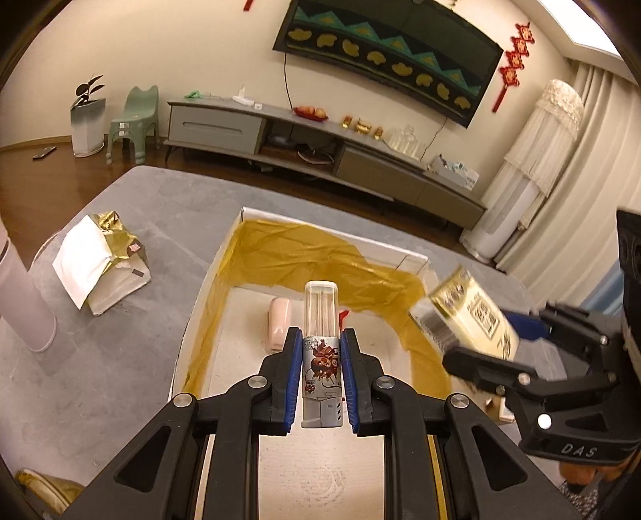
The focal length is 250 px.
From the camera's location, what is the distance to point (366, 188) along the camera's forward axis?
57.42 inches

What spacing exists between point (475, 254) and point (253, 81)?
2124 millimetres

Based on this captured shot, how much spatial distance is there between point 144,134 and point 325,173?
1278 mm

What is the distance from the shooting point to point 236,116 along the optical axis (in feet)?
3.718

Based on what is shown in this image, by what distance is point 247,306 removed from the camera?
0.291 m

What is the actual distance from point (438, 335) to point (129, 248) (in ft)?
1.044

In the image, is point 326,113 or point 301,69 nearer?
point 301,69

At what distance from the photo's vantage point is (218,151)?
128.1 centimetres

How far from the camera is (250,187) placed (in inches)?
19.62

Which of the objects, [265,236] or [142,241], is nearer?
[265,236]

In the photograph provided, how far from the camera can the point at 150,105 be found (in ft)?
3.649

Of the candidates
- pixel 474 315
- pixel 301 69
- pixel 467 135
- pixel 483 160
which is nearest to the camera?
pixel 474 315

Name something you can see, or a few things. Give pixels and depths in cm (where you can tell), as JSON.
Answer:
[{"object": "yellow lid", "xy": [44, 492]}, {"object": "white cardboard box", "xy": [207, 287], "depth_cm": 17.3}, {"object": "clear-capped toothpick dispenser", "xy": [321, 341]}, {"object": "white bottle", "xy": [21, 295]}]

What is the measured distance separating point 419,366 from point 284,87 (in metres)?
1.715

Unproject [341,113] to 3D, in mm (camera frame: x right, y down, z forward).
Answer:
(142, -1080, 1427)

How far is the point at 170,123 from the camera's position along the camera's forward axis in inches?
43.52

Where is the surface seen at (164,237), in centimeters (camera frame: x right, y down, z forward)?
(-24.1, -5.2, 32.5)

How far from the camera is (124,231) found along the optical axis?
241 millimetres
